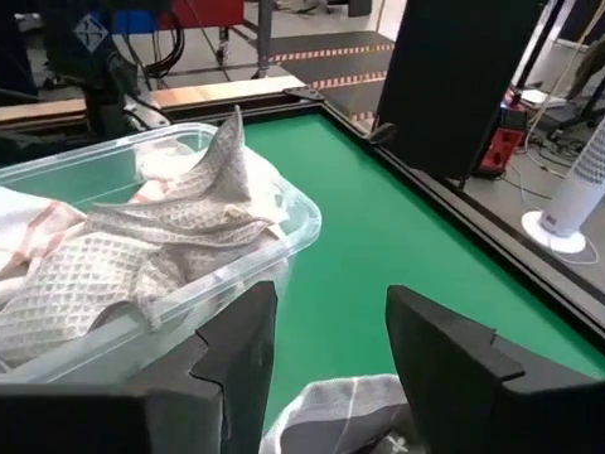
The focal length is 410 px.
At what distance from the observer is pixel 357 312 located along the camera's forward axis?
1.411 feet

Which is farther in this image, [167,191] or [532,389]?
[167,191]

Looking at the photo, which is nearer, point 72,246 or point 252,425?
point 252,425

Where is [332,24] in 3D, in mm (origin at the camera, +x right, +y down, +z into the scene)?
(305, -2110, 4255)

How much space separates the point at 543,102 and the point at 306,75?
167.8 centimetres

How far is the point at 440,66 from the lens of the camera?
1.841m

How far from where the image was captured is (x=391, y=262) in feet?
1.615

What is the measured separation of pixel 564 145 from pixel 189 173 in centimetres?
309.4

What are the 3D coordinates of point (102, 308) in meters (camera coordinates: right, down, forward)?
(-0.124, 0.051, 0.249)

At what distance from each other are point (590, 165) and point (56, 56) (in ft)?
6.505

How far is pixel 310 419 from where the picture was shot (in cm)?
18.4

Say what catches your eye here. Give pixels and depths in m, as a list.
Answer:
- grey towel (345, 404): 0.187 m

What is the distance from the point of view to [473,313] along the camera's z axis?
1.470 feet

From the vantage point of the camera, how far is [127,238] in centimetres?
28.7

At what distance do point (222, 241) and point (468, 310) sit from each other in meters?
0.298

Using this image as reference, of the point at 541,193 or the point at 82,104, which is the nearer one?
the point at 82,104

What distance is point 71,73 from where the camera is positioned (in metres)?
0.517

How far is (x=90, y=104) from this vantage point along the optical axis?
56.7cm
